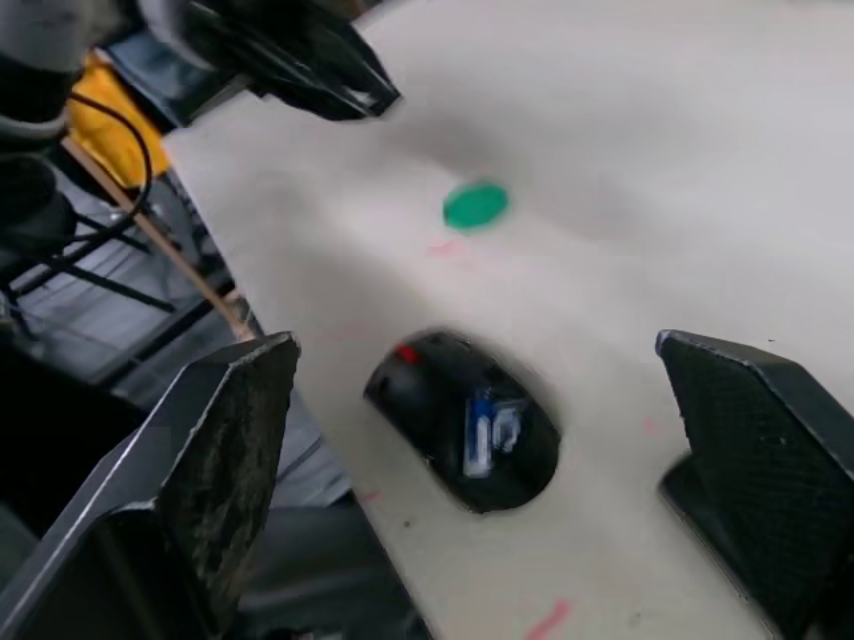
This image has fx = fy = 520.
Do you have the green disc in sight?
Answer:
Yes.
